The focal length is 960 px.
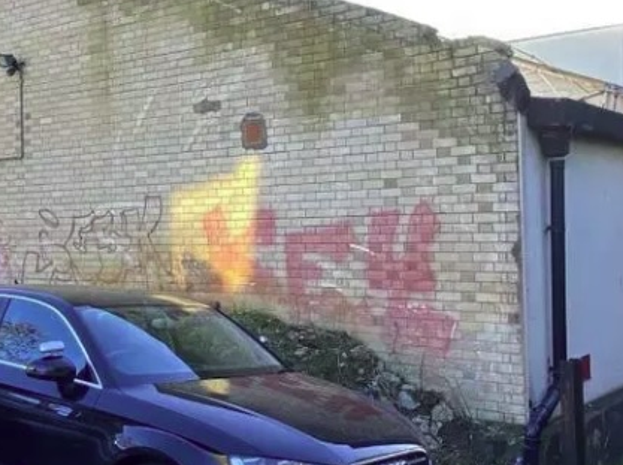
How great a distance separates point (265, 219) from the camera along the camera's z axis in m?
9.13

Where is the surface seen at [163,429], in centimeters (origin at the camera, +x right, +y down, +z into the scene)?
(-72, 96, 473)

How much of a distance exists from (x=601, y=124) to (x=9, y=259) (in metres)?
7.26

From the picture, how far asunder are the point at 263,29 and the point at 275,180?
145 centimetres

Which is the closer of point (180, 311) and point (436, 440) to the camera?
point (180, 311)

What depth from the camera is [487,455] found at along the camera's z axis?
735 centimetres

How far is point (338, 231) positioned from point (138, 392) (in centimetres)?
377

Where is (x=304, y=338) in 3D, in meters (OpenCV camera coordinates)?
(-0.06, 0.92, 8.41)

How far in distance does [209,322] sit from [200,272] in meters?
3.52

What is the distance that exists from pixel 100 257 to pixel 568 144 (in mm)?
5459

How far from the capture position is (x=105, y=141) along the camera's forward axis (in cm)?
1064

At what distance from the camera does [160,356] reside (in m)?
5.51

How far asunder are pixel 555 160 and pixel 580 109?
0.44 metres

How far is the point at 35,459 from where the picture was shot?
5.29 metres

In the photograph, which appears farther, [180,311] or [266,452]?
[180,311]

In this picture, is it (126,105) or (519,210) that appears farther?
(126,105)

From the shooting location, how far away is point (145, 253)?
402 inches

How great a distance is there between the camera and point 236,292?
30.8 ft

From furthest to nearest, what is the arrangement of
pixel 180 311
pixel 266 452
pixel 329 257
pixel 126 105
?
pixel 126 105, pixel 329 257, pixel 180 311, pixel 266 452

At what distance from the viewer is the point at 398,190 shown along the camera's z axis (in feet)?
26.5

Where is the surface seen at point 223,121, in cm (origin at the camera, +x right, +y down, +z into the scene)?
(-86, -109, 946)

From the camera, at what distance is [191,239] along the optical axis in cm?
979

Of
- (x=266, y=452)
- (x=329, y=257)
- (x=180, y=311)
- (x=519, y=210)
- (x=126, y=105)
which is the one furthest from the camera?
(x=126, y=105)
